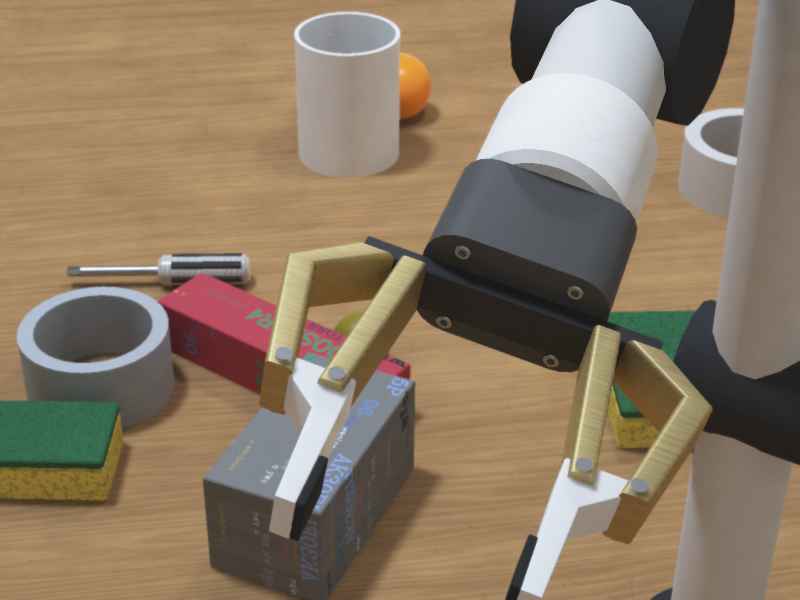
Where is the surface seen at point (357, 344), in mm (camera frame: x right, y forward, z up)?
(-11, 398, -12)

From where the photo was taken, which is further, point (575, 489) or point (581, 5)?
point (581, 5)

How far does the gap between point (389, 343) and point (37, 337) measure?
586 millimetres

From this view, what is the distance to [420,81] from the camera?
127.1cm

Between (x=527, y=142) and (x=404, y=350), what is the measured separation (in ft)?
1.888

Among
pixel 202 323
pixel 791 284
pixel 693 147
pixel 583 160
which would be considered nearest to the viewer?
pixel 583 160

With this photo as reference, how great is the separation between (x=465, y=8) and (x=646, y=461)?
116.8 cm

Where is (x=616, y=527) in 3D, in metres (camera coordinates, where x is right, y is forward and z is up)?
(0.057, 0.389, -0.060)

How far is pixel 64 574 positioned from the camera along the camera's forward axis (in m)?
0.835

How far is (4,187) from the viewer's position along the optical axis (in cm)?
119.7

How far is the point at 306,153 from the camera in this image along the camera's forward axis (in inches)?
48.09

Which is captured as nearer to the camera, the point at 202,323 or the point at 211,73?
the point at 202,323

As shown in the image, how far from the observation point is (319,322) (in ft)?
3.420

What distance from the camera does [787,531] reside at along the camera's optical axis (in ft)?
2.850

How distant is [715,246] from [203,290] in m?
0.396

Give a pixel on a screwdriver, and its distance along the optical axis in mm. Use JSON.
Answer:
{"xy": [179, 269], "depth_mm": 1065}

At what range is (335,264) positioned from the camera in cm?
42.1

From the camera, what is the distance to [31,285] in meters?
1.079

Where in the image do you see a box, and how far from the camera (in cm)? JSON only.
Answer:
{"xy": [341, 506], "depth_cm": 80.7}
